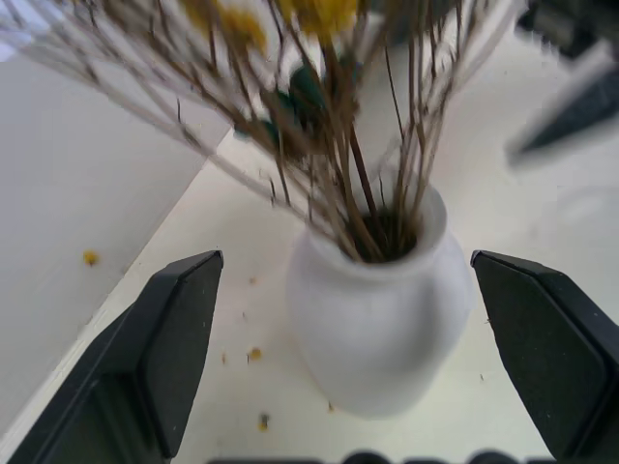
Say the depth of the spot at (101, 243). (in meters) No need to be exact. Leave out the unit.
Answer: 0.31
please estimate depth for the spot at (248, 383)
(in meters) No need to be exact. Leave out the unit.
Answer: 0.23
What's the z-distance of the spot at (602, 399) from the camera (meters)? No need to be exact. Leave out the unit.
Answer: 0.06
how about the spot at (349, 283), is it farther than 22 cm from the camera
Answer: No.
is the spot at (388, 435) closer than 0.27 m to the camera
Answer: Yes.
